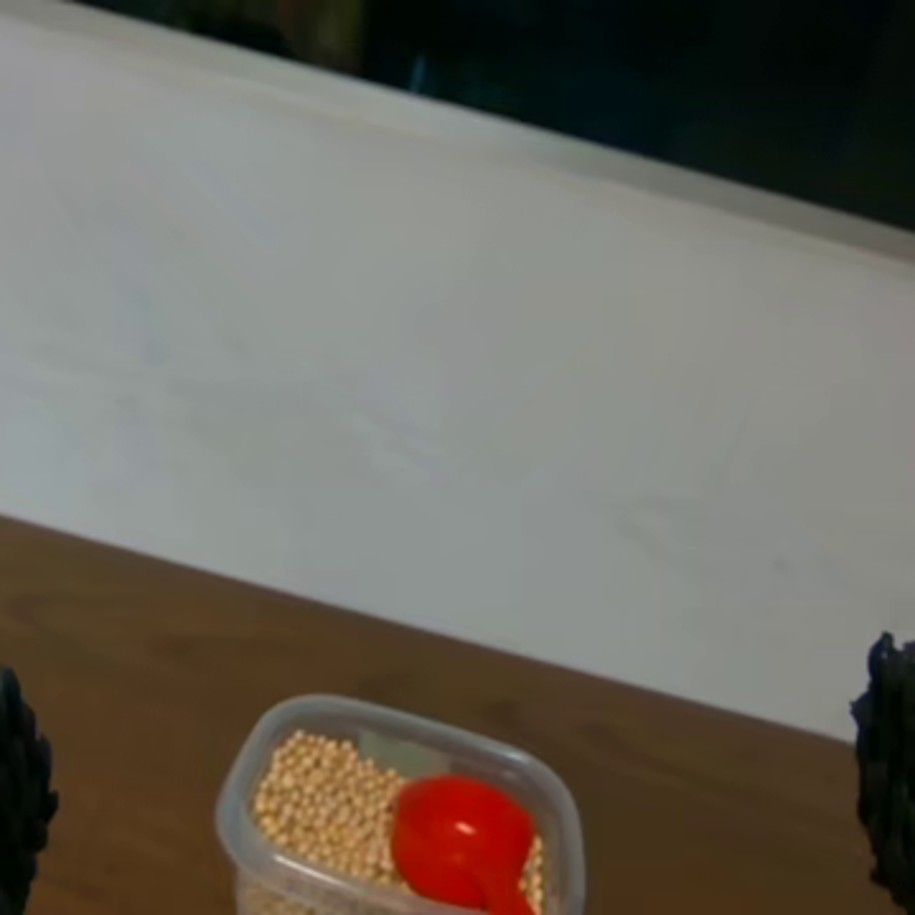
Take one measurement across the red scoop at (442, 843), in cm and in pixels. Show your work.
Physical size ≈ 6.3 cm
Endpoints: (392, 842), (529, 846)
Size in the image = √((529 − 392)² + (846 − 842)²) = 137 px
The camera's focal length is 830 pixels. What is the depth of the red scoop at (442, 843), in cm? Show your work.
Depth = focal length × physical size / size in the image = 830 × 6.3 / 137 = 38.2 cm
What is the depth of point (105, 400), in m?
0.612
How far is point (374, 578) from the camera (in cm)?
64.5
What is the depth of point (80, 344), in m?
0.601
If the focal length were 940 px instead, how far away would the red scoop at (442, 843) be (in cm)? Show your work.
Depth = focal length × physical size / size in the image = 940 × 6.3 / 137 = 43.2 cm
